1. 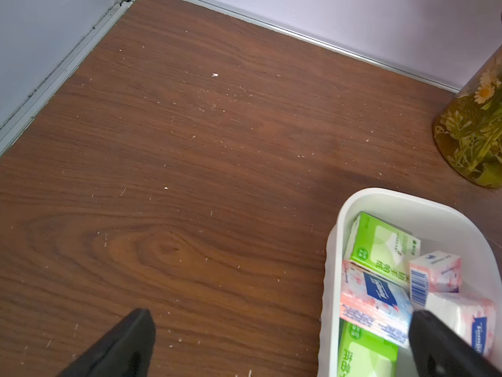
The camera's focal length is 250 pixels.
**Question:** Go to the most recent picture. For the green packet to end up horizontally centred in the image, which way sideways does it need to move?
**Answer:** left

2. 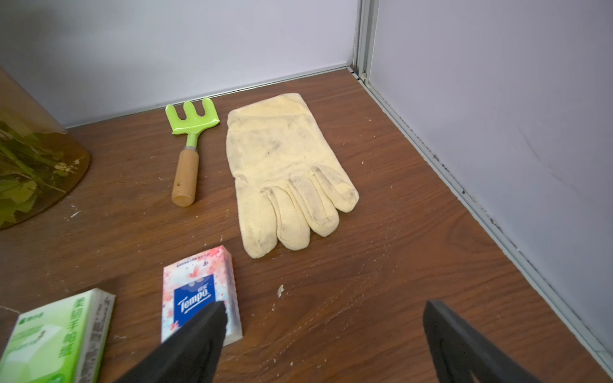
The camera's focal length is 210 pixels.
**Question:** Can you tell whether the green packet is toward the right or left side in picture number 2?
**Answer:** left

